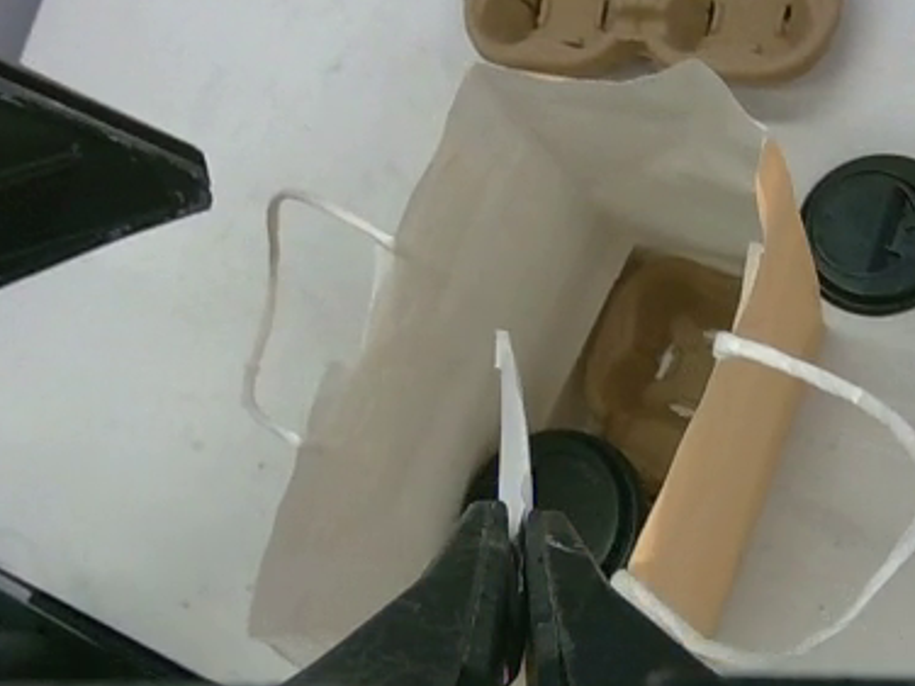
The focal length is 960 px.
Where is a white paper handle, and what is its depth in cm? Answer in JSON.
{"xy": [728, 346], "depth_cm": 27.0}
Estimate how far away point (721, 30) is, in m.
0.558
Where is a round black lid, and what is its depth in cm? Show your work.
Pixel: (882, 217)
Opposite edges: (868, 156), (907, 307)
Apparent size = √((907 - 868)² + (307 - 156)²) = 156 px
Actual size ≈ 8.7 cm
Depth = focal length × actual size / apparent size = 960 × 8.7 / 156 = 53.5 cm
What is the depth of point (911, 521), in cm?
50.1
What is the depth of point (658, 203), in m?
0.430
